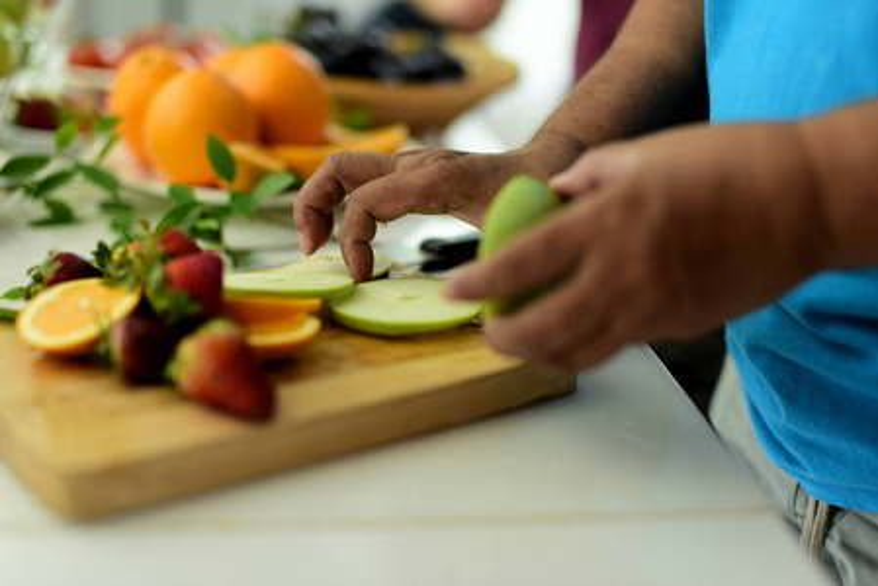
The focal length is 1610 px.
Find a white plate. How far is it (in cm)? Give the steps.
Location: (159, 186)
Edge pixels: (104, 167), (290, 208)
Apparent size = sqrt((290 - 104)^2 + (208 - 167)^2) = 190 px
True size: about 13.2 cm
Distance from the camera = focal length * true size / apparent size = 1610 * 13.2 / 190 = 111.9 cm
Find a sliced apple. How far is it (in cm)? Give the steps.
Location: (401, 307)
Edge pixels: (329, 305), (480, 309)
Apparent size = sqrt((480 - 329)^2 + (309 - 305)^2) = 151 px
True size: about 7.8 cm
Distance from the camera = focal length * true size / apparent size = 1610 * 7.8 / 151 = 83.2 cm
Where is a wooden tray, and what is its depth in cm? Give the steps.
Location: (429, 94)
Edge pixels: (339, 110), (517, 69)
Apparent size = sqrt((517 - 339)^2 + (110 - 69)^2) = 183 px
True size: about 15.8 cm
Distance from the camera = focal length * true size / apparent size = 1610 * 15.8 / 183 = 139.0 cm
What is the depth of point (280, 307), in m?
0.804
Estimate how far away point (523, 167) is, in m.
0.884
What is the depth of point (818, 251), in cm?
66.4
